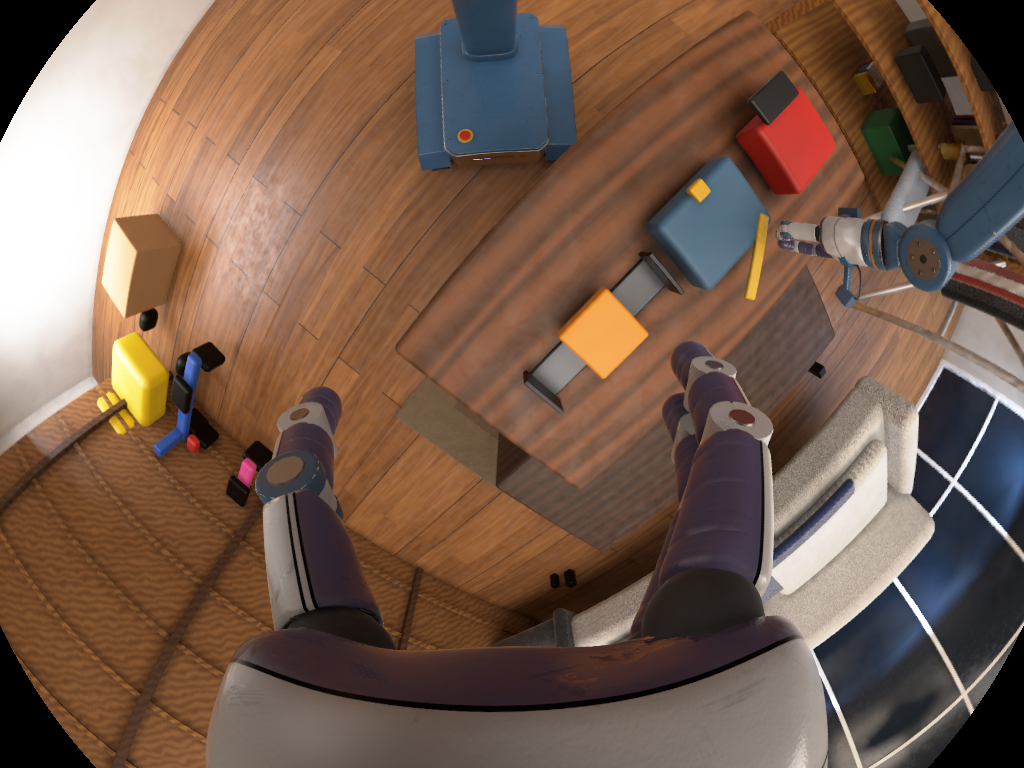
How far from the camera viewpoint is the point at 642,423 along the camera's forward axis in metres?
0.59

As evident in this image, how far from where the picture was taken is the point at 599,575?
79.86 inches

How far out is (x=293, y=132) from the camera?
0.98 meters

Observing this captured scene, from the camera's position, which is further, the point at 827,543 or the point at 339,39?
the point at 827,543

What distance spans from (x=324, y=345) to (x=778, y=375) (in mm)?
1851

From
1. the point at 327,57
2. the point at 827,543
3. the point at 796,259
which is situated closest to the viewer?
the point at 796,259

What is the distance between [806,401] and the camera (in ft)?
4.95

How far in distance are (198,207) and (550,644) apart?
10.034 feet

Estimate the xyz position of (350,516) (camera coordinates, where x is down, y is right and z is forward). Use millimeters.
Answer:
(803, -979, 1804)

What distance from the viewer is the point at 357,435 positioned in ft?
5.14

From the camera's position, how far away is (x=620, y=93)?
3.142 ft

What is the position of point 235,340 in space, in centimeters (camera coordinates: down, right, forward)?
(-22.6, -143.5, 135.5)

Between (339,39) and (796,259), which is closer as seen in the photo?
(796,259)

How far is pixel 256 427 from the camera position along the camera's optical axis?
1561 mm

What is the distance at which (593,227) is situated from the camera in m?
0.46

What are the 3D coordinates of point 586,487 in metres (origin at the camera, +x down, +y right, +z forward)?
(0.357, 0.257, 1.123)

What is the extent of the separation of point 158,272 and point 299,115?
112.6 cm

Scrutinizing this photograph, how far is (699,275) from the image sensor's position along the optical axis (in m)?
0.42

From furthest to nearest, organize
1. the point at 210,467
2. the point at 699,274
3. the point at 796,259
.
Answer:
the point at 210,467
the point at 796,259
the point at 699,274

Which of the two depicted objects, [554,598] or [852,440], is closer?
[852,440]

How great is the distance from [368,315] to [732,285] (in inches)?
51.24

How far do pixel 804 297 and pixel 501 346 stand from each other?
1091mm

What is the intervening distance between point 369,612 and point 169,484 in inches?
81.36
